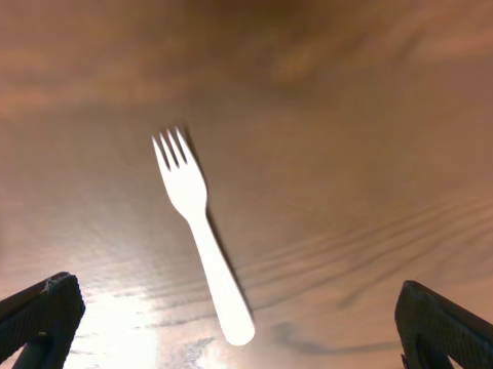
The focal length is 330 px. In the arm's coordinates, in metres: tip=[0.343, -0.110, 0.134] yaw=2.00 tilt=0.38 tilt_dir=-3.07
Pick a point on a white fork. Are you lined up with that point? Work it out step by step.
White fork: pixel (181, 173)
Going straight down, the gripper lands at: (207, 217)
Offset right in the image: about -0.018 m
Offset up in the image: about 0.030 m
Image right, in the arm's axes = (cos(yaw), sin(yaw)) = (cos(2.00), sin(2.00)) = (-0.416, 0.909)
Image up, in the arm's axes = (-sin(yaw), cos(yaw)) = (-0.909, -0.416)
Move = offset right * image right + offset up * image up = -0.018 * (-0.416, 0.909) + 0.030 * (-0.909, -0.416) = (-0.020, -0.029) m
Goal = tip + move = (0.343, -0.110) + (-0.020, -0.029) = (0.323, -0.139) m
Distance to move = sqrt((-0.020)^2 + (-0.029)^2) = 0.035 m
Lined up (within 0.02 m)? 0.035 >= 0.02, so no
